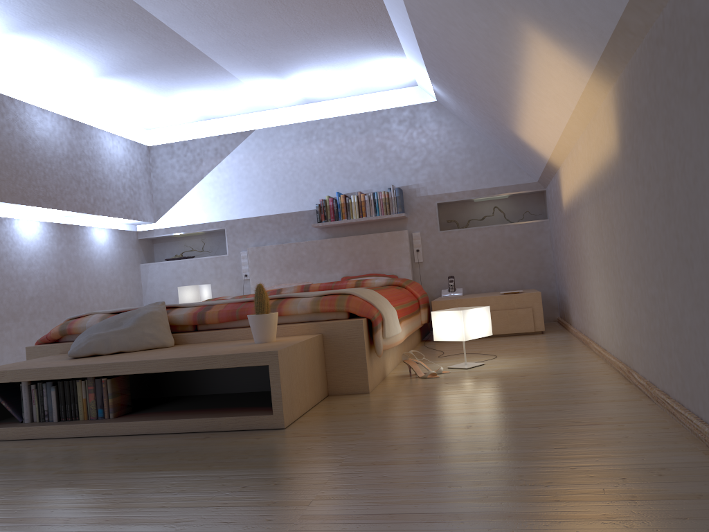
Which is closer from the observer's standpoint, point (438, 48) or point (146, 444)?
point (146, 444)

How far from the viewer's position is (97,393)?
266 cm

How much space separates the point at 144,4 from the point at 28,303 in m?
2.62

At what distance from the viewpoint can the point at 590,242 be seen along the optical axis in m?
3.48

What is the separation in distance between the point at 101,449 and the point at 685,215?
2169 mm

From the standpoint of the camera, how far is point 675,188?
1.82m

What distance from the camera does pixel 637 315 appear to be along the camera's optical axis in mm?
2484

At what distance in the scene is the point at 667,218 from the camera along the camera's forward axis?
1.93 meters

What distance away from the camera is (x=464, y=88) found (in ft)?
15.0

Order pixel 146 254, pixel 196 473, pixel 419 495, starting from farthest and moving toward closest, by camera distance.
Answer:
pixel 146 254 → pixel 196 473 → pixel 419 495

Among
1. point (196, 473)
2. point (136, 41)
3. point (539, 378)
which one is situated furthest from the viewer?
point (136, 41)

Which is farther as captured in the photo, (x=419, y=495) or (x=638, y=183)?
(x=638, y=183)

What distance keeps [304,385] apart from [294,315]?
0.58 m

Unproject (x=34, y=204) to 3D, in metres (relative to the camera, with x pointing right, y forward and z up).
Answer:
(-2.53, 4.84, 0.48)

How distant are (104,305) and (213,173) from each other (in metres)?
1.72

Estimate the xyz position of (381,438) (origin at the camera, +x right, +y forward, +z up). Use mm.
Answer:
(92, 2114, -592)

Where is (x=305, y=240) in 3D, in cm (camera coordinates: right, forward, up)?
(-49, 621, 26)

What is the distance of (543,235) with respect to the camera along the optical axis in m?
5.70

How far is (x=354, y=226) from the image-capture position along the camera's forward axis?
610 centimetres

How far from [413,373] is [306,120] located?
3.53m

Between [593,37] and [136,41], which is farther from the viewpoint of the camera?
[136,41]

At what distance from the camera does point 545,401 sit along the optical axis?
243cm

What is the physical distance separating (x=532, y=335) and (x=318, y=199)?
8.38ft
